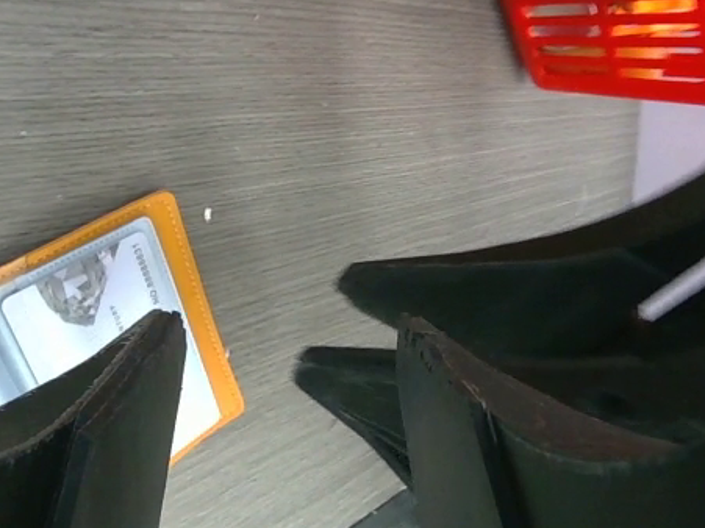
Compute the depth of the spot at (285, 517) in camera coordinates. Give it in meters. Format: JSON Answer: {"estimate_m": 0.306}
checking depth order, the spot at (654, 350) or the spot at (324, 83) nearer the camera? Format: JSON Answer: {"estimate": "spot at (654, 350)"}
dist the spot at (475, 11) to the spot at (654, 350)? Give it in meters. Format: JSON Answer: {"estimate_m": 0.261}
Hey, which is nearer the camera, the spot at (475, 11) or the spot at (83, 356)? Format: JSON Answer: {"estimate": "spot at (83, 356)"}
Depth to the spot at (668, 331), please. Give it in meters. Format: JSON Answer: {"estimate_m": 0.173}
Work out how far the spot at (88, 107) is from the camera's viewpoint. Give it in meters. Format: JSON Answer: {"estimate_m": 0.199}
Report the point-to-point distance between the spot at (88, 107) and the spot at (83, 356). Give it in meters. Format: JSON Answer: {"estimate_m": 0.085}
